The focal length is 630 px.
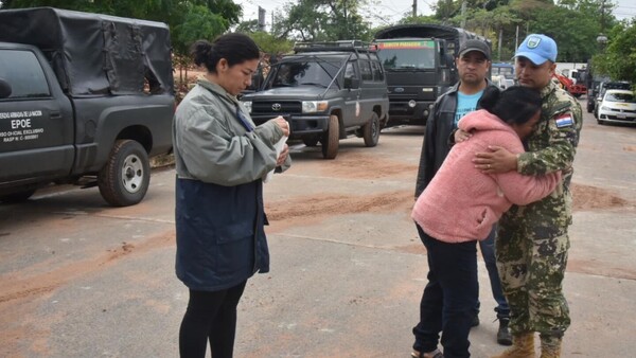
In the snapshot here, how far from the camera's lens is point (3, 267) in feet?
17.6

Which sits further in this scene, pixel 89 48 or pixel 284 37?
pixel 284 37

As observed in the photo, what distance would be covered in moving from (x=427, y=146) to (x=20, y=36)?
5088mm

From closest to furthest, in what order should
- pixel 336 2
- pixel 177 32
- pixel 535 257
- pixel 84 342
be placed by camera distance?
pixel 535 257
pixel 84 342
pixel 177 32
pixel 336 2

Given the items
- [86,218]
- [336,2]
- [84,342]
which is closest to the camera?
[84,342]

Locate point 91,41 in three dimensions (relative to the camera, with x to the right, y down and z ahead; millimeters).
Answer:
(-2588, -1570, 7219)

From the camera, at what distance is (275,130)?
2.77 meters

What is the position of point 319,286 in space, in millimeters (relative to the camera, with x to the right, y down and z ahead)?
(12, 841, 4938)

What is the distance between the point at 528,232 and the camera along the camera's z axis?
3.17 m

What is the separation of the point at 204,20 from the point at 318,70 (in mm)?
2446

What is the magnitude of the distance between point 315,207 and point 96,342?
423 centimetres

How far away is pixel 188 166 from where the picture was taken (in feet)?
8.48

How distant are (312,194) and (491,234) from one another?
4974 mm

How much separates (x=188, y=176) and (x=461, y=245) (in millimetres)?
1294

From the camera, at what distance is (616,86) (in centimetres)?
2594

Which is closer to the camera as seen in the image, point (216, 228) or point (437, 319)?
point (216, 228)

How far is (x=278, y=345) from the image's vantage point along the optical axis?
3852 mm

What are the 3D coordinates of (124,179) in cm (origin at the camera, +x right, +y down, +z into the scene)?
(-234, 1, 762)

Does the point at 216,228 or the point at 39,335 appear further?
the point at 39,335

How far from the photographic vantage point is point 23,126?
6.19 m

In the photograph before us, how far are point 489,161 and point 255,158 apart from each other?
1044 millimetres

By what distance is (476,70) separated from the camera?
3.68 meters

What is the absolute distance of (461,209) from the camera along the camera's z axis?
2.91 meters
